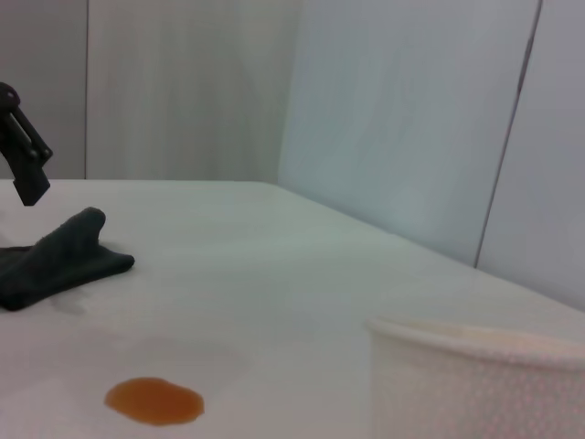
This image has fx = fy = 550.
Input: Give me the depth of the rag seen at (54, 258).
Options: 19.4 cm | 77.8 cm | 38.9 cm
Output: 38.9 cm
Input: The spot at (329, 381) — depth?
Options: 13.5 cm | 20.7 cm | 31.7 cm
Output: 31.7 cm
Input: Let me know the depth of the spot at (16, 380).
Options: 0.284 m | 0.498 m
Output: 0.284 m
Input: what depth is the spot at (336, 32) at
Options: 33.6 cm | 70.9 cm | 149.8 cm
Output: 70.9 cm
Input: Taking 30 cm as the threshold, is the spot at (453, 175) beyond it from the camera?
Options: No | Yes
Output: Yes
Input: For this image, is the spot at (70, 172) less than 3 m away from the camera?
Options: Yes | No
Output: Yes
